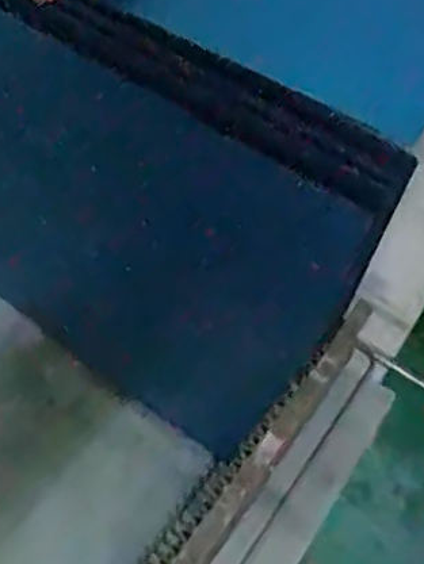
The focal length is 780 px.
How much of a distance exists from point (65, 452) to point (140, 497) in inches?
3.88

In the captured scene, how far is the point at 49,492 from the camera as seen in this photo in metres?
0.885

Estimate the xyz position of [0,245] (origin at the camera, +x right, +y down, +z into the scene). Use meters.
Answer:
(-0.236, -0.041, 0.860)

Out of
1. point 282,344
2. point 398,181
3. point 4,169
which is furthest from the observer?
point 4,169

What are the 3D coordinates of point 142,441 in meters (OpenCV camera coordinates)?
(-0.079, 0.181, 0.898)

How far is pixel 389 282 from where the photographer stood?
80.7 centimetres

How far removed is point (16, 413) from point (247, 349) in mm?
326

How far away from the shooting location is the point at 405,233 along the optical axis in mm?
755

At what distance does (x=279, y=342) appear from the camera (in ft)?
2.297

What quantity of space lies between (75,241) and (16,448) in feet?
0.867

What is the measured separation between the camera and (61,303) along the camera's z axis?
855 millimetres

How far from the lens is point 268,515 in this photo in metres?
0.833

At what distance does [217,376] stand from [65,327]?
212 millimetres

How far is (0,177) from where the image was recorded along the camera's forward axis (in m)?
0.784

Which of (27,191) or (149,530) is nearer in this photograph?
(27,191)

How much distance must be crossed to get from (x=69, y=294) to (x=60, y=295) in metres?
0.016

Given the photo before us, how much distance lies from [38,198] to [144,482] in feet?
1.119

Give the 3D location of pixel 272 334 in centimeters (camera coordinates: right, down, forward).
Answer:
(5.4, 4.7, 70.3)

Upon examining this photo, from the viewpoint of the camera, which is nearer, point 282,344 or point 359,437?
point 282,344

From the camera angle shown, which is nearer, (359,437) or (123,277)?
(123,277)

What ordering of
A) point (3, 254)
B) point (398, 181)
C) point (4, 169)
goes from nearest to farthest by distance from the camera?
point (398, 181), point (4, 169), point (3, 254)

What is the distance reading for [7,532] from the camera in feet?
2.839

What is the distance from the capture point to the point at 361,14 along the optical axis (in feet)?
3.243
